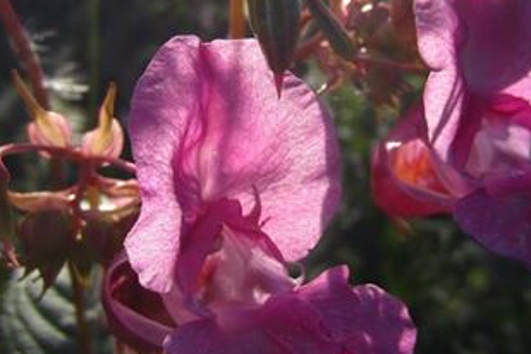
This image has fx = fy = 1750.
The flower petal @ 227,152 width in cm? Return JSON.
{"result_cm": 2.0}
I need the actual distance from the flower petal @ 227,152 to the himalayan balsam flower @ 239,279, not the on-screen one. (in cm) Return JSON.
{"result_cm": 1.1}
